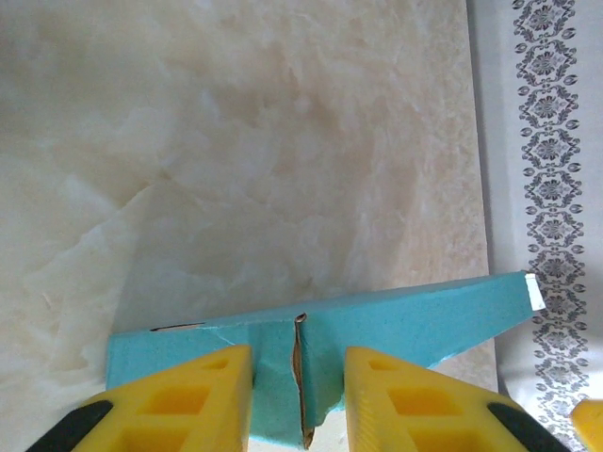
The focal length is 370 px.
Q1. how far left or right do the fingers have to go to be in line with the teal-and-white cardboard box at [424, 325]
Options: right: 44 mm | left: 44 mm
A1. right: 44 mm

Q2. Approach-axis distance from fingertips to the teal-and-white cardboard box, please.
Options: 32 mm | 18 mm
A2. 32 mm

